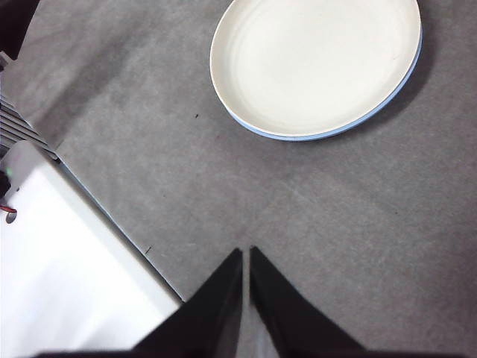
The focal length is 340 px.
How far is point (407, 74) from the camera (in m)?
0.282
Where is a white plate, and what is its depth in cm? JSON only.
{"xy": [303, 68], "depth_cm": 35.0}
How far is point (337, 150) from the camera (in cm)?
31.2
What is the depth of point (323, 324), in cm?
7.4
